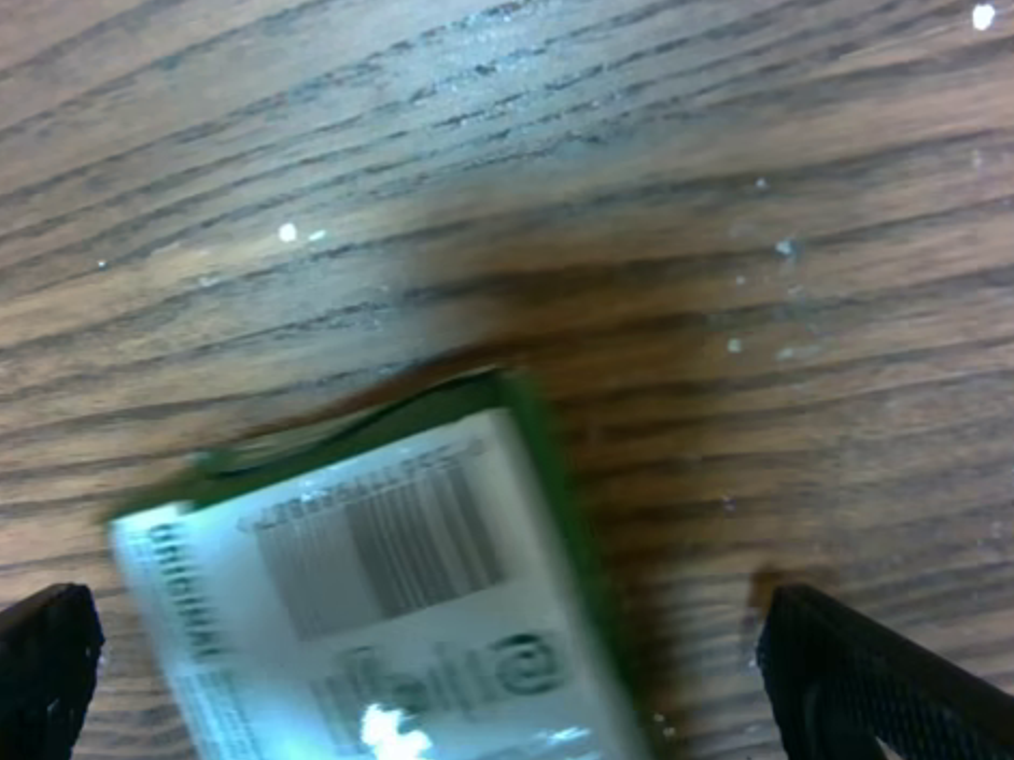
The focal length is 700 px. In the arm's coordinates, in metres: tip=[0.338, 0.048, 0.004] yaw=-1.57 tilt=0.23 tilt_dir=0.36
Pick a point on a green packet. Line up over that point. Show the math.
Green packet: pixel (382, 569)
Where the gripper would land: (418, 628)
Error right in the image: about -0.004 m
Error up in the image: about 0.011 m
Image right, in the arm's axes = (cos(yaw), sin(yaw)) = (cos(-1.57), sin(-1.57)) = (0.001, -1.000)
Image up, in the arm's axes = (-sin(yaw), cos(yaw)) = (1.000, 0.001)
Move = error right * image right + error up * image up = -0.004 * (0.001, -1.000) + 0.011 * (1.000, 0.001) = (0.011, 0.004) m
New position = tip + move = (0.338, 0.048) + (0.011, 0.004) = (0.349, 0.052) m
Length of the move = sqrt(0.011^2 + 0.004^2) = 0.012 m
Lined up before moving (within 0.02 m)? 0.012 < 0.02, so yes
